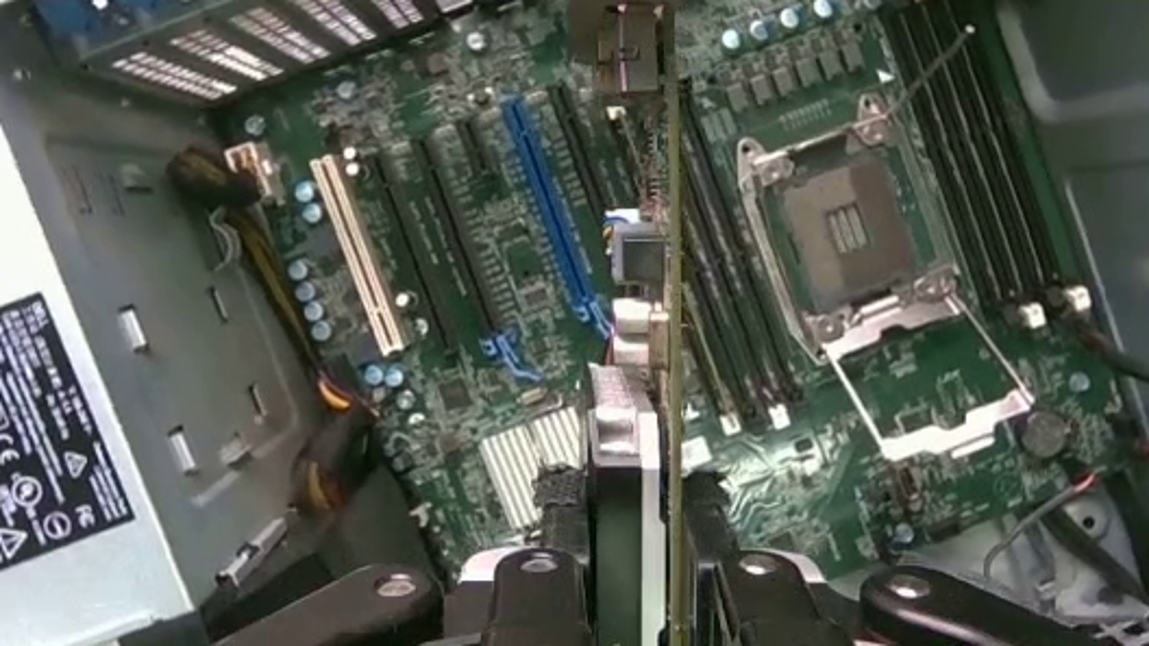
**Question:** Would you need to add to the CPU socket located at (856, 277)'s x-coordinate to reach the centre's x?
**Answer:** no

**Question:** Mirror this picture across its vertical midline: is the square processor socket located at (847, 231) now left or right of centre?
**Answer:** left

